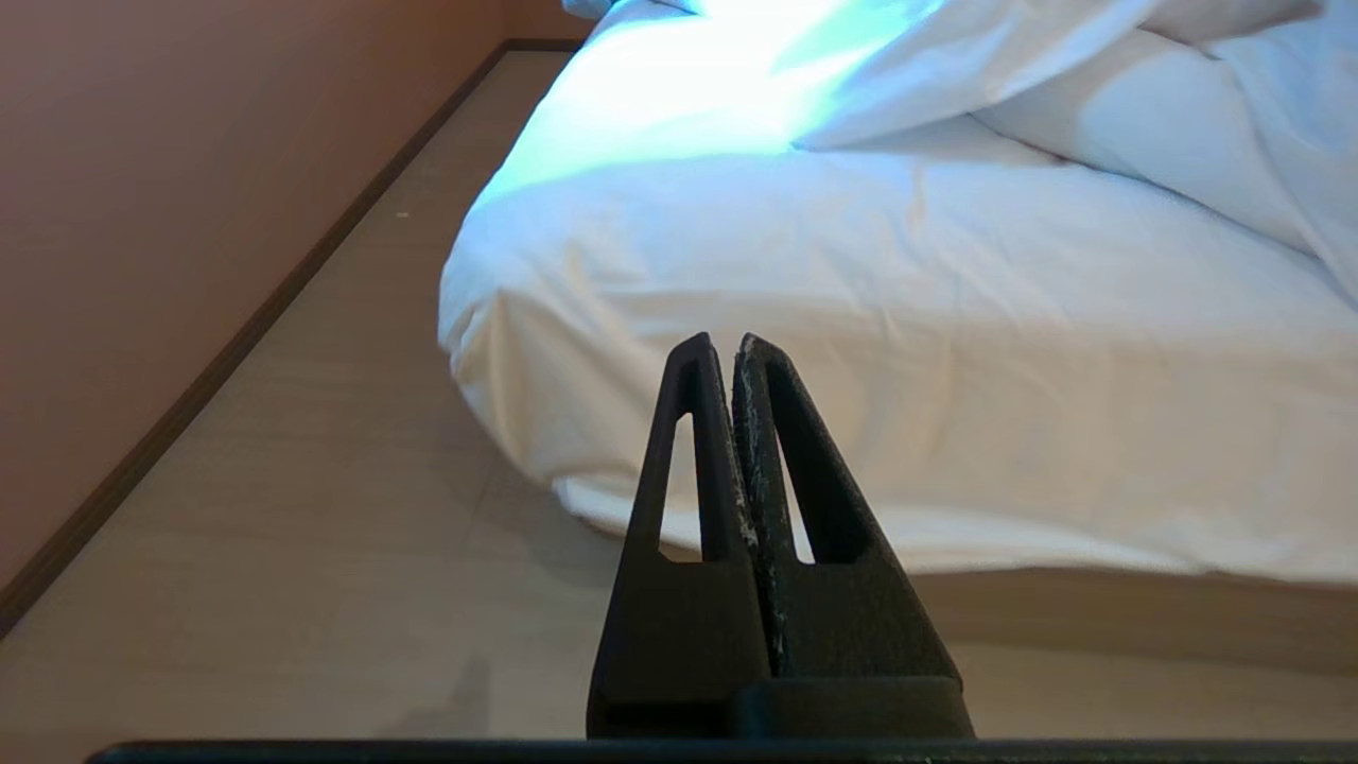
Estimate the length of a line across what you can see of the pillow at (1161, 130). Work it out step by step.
Actual span ≈ 10.6 cm
Edge pixels: (1143, 178), (1193, 49)
Span in the image = √((1193 - 1143)² + (178 - 49)²) = 138 px
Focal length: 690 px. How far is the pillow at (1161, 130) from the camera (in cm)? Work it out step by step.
Distance from the camera = focal length · actual span / span in the image = 690 · 10.6 / 138 = 53.0 cm
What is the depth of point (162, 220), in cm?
110.9
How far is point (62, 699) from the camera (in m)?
0.85
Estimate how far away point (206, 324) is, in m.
1.21
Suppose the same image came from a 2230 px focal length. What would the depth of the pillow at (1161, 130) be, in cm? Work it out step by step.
Distance from the camera = focal length · actual span / span in the image = 2230 · 10.6 / 138 = 171.3 cm
